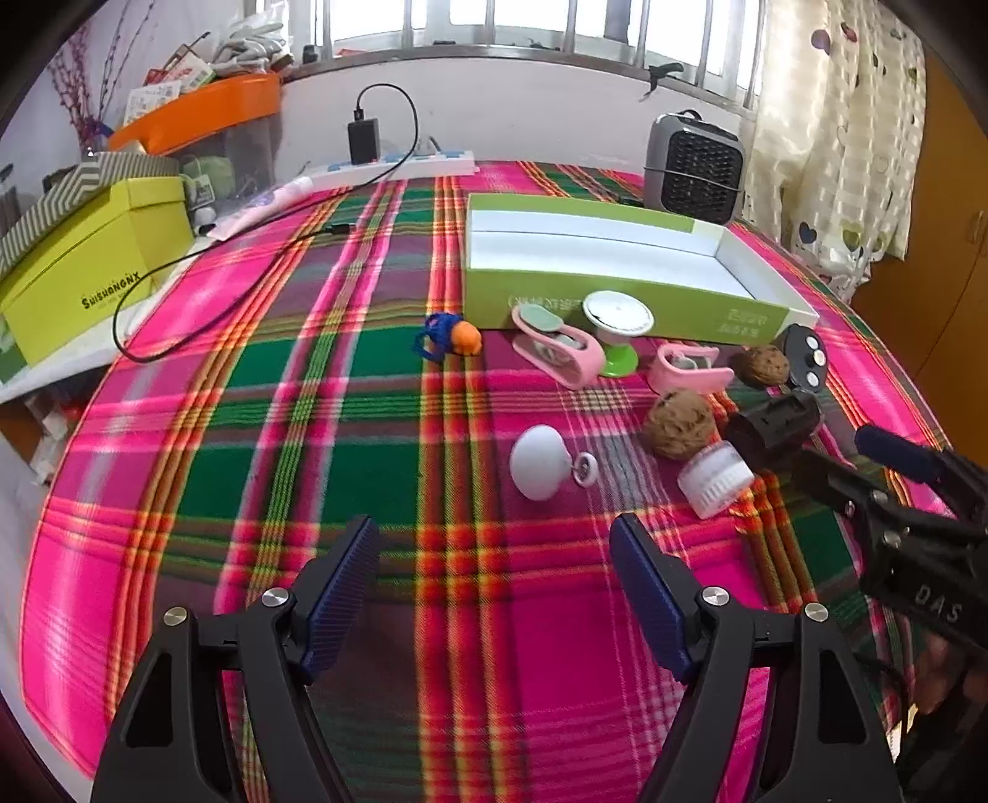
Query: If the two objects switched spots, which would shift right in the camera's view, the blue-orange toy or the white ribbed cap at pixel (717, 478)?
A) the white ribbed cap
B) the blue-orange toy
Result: B
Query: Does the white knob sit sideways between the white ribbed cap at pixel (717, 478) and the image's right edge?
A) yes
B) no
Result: B
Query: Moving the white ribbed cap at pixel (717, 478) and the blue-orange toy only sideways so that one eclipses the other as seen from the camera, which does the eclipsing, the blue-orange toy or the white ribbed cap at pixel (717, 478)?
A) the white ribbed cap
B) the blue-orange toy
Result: A
